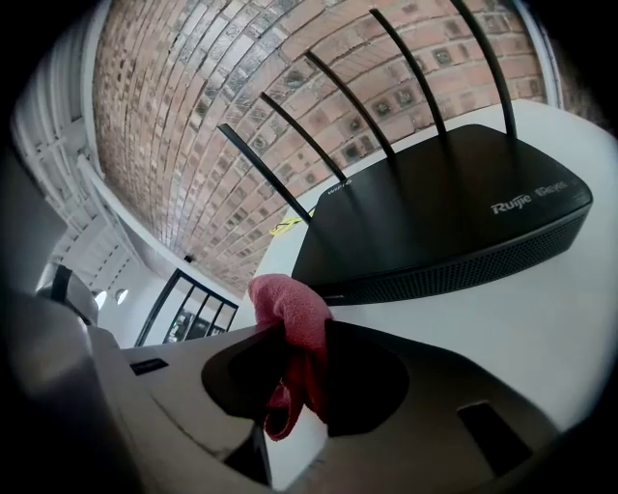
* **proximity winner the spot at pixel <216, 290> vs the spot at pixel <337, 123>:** the spot at pixel <337, 123>
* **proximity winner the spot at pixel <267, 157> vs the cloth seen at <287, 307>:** the cloth seen at <287, 307>
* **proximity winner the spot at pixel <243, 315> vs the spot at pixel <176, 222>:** the spot at pixel <243, 315>
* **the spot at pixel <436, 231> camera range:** 72 mm
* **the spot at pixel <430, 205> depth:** 86 mm
